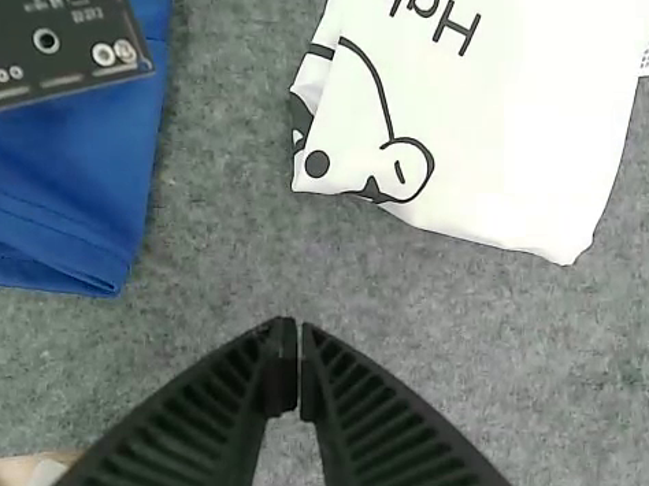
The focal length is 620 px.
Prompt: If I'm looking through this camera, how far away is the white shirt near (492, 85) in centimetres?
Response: 26.0 centimeters

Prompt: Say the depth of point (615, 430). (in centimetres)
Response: 32.2 centimeters

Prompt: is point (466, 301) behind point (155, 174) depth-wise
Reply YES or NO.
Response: YES

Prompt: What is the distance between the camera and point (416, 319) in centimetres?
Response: 29.1 centimeters

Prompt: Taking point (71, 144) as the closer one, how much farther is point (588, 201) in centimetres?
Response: 3.5 centimeters

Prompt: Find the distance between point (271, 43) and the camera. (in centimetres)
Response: 26.2 centimeters

